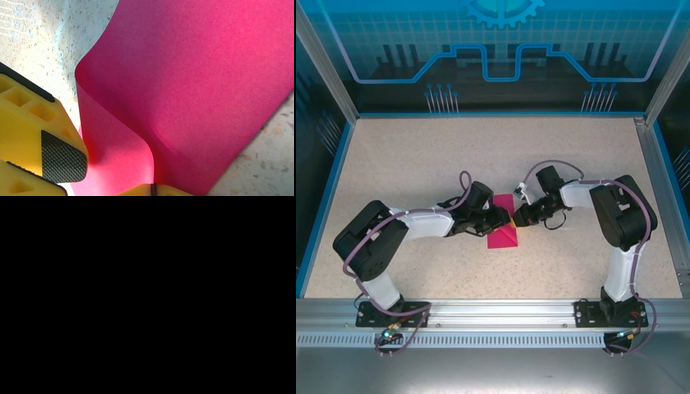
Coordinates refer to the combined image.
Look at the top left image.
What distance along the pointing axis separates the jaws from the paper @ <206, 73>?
Roughly 8 mm ahead of the tips.
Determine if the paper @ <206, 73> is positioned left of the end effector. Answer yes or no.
no
